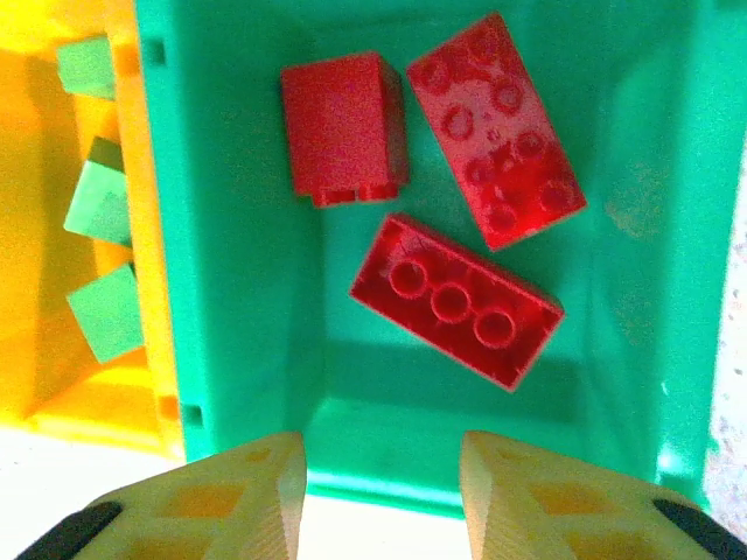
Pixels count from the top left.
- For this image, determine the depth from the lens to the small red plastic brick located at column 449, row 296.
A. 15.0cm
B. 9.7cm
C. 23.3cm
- A
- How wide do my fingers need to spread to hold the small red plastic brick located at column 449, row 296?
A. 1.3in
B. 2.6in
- A
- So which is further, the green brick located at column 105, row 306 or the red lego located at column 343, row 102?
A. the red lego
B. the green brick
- B
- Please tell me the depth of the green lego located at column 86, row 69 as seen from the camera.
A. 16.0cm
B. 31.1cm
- A
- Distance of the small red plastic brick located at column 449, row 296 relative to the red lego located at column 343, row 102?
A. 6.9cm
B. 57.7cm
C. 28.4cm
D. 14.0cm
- A
